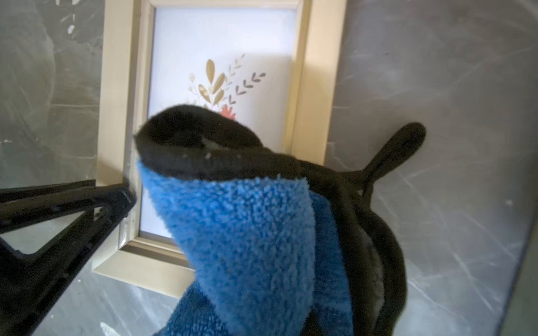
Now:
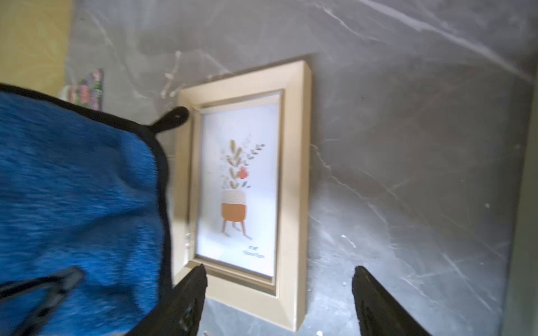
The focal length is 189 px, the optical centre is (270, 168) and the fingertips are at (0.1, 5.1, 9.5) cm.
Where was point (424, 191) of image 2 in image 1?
[445, 182]
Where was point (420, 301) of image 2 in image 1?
[422, 305]
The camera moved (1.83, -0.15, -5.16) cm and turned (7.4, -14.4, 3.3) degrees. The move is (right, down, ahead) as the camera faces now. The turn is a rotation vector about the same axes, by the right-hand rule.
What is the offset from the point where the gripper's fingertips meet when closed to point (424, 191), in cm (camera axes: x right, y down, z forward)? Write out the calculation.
In image 1: (445, 182)
Lens distortion: small
Corrected for the turn = (445, 182) rotated by (-7.4, 14.4, -3.3) degrees = (570, 201)
Shift in x = 570 − 424 = 146 px
Pixels from centre = 570 − 270 = 300 px
Depth = (focal length × move right − pixels from centre × move ahead) / shift = (189 × 1.83 − 300 × (-5.16)) / 146 = (345.87 − (-1548)) / 146 = 1893.87 / 146 = 13.0 cm
Right of the camera = (x − centre x) × depth / focal length = (424 − 270) × 13.0 / 189 = 10.6 cm
Down from the camera = (y − centre y) × depth / focal length = (191 − 168) × 13.0 / 189 = 1.6 cm
From the fingertips = (right, down, depth) − fingertips = (10.6, 1.6, 13.0) − (0.1, 5.1, 9.5) = (10.5, -3.5, 3.5) cm
Would closing now pinch that exact spot? no
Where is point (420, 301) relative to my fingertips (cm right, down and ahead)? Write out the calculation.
In image 1: (422, 305)
Lens distortion: small
Corrected for the turn = (422, 305) rotated by (-7.4, 14.4, -3.3) degrees = (570, 389)
Shift in x = 570 − 420 = 150 px
Pixels from centre = 570 − 270 = 300 px
Depth = (focal length × move right − pixels from centre × move ahead) / shift = (189 × 1.83 − 300 × (-5.16)) / 150 = (345.87 − (-1548)) / 150 = 1893.87 / 150 = 12.6 cm
Right of the camera ≈ 10.0 cm
Down from the camera ≈ 8.3 cm
From the fingertips = (right, down, depth) − fingertips = (10.0, 8.3, 12.6) − (0.1, 5.1, 9.5) = (9.9, 3.2, 3.1) cm
Would closing now pinch that exact spot? no
